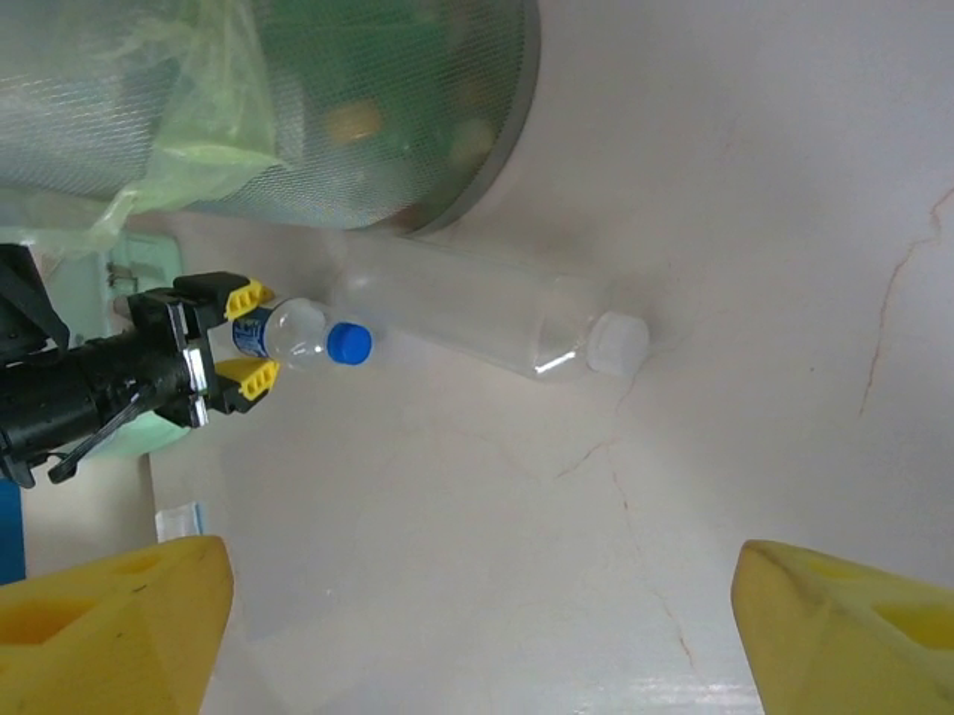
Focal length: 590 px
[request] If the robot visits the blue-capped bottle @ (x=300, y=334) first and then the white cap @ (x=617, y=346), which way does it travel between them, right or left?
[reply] right
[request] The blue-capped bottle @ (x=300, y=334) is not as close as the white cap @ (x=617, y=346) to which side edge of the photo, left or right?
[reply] right
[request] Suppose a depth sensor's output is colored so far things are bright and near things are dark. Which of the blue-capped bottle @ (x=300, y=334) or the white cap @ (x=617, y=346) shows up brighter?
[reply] the blue-capped bottle
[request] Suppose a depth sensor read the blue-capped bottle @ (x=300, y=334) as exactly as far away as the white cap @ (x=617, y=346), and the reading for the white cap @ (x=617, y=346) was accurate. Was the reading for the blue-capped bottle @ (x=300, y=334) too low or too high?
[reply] too low
